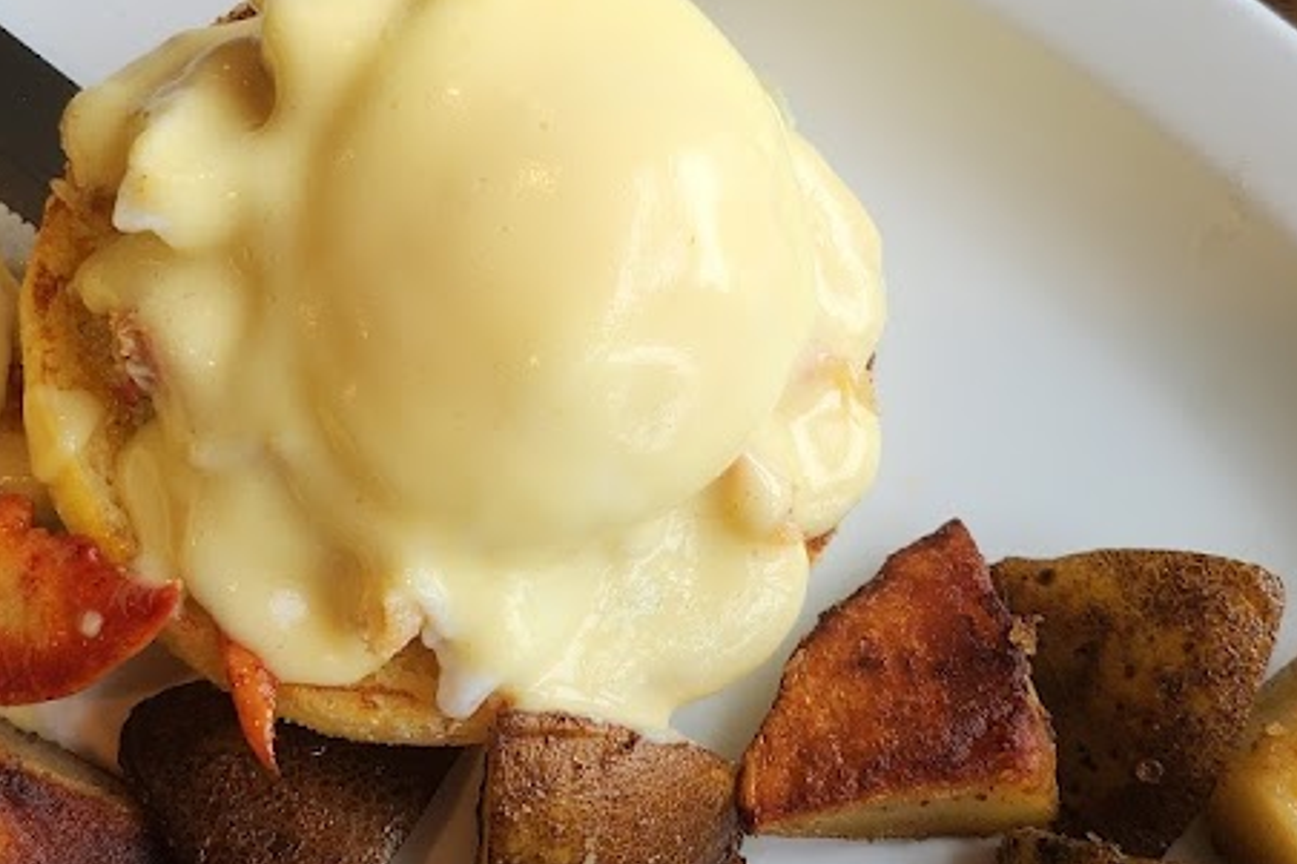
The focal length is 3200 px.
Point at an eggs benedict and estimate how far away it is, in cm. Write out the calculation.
Position in the image: (454, 337)
Edge pixels: (47, 213), (873, 460)
Size in pixels = √((873 − 47)² + (460 − 213)²) = 862 px
Real size ≈ 8.5 cm
Depth = focal length × real size / size in pixels = 3200 × 8.5 / 862 = 31.6 cm
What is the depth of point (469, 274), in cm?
30.5
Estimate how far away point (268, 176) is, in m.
0.314
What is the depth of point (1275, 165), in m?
0.355
